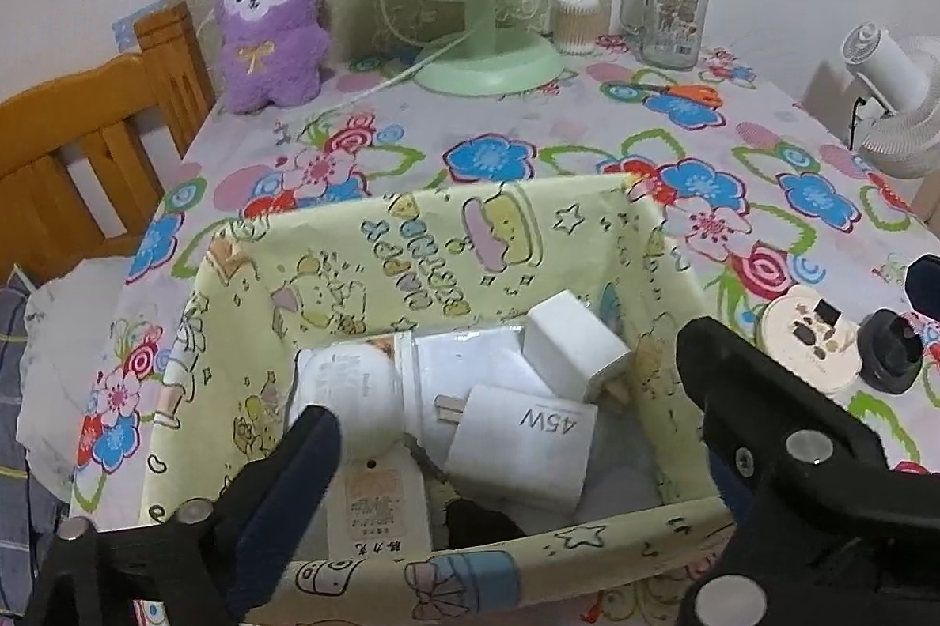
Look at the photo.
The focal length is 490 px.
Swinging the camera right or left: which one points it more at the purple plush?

left

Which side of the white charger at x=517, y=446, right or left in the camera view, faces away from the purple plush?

right

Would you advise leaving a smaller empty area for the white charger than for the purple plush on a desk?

yes

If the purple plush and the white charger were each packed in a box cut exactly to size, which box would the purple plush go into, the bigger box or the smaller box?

the bigger box

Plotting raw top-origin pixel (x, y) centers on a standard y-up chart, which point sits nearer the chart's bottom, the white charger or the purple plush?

the purple plush

